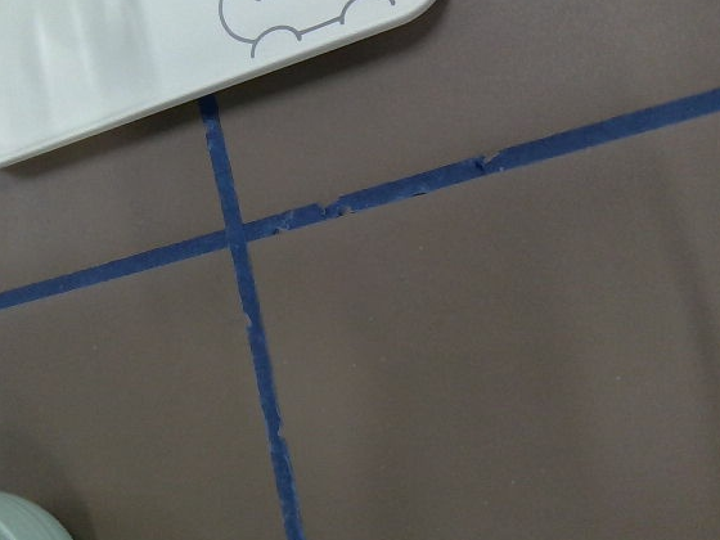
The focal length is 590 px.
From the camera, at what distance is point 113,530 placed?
1.078 feet

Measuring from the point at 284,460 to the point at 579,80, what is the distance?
0.755 ft

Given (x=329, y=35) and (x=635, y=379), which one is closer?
(x=635, y=379)

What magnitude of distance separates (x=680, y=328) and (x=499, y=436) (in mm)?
91

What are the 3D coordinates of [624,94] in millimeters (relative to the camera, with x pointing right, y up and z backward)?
(116, 77, -262)

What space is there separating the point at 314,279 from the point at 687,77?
190 mm

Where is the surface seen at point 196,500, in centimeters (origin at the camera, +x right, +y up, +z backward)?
(-8.7, -12.2, -31.5)

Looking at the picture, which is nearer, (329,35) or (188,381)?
(329,35)

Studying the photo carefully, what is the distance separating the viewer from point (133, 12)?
0.330 meters

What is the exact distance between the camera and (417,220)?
0.286 metres

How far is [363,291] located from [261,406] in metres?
0.080

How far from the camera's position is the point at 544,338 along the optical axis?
270 millimetres

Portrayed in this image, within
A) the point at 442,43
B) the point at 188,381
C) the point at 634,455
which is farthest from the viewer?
the point at 188,381

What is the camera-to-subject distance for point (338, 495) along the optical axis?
0.294 meters

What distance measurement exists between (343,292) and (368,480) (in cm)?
9.2

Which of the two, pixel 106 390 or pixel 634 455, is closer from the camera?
pixel 634 455

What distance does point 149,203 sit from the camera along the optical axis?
32.6 cm

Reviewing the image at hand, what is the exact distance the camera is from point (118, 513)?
1.075ft

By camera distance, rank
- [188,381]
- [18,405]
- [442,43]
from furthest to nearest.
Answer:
[18,405] > [188,381] > [442,43]

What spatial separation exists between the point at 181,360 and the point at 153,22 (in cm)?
18.8

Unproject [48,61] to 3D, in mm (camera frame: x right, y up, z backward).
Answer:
(-184, 123, -345)

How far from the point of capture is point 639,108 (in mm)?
261

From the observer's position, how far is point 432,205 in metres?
0.284
